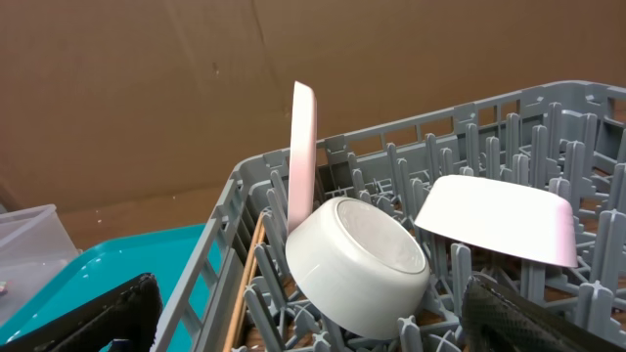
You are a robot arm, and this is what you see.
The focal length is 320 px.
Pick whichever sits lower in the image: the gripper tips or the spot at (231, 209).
the gripper tips
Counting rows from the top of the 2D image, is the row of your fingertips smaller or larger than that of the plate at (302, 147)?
larger
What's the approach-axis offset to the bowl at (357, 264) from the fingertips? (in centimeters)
10.0 cm
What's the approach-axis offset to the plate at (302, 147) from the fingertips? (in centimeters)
19.2 cm
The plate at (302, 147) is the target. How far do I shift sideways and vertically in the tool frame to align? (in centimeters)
0.8 cm to the left and 2.3 cm down
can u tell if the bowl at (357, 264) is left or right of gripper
right
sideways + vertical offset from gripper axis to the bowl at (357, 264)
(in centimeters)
3.2 cm to the right and 7.5 cm down
